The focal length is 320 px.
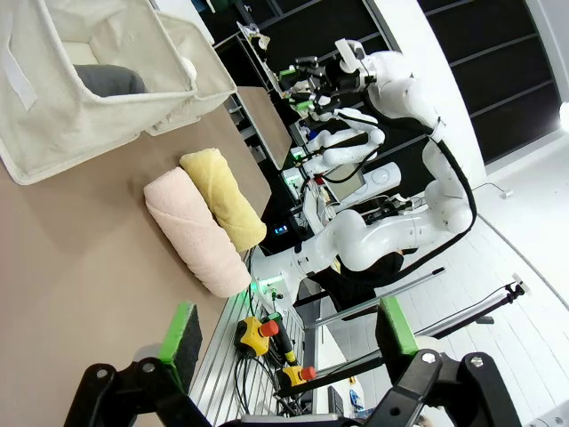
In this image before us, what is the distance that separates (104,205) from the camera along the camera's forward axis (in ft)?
1.209

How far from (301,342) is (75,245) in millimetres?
1019

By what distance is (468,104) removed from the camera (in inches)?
153.90

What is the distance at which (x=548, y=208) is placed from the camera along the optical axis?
2.919 metres

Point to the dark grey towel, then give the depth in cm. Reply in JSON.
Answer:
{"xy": [108, 82], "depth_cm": 34.8}

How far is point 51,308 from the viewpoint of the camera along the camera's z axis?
240mm

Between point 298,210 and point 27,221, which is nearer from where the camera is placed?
point 27,221

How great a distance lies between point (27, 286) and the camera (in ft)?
0.734

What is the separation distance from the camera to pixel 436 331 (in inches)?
25.65

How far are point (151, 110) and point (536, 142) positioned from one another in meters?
5.509

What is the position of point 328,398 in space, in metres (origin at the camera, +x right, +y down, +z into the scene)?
(0.166, 0.652, 1.041)

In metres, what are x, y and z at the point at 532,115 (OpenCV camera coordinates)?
(3.841, -1.598, 3.729)

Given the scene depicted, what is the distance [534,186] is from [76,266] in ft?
15.602

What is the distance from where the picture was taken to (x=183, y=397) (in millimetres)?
83

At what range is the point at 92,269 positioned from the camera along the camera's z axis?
12.28 inches

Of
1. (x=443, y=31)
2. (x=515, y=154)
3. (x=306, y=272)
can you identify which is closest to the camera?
(x=306, y=272)

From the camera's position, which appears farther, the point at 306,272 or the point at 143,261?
the point at 306,272

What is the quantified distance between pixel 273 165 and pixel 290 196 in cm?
23.0
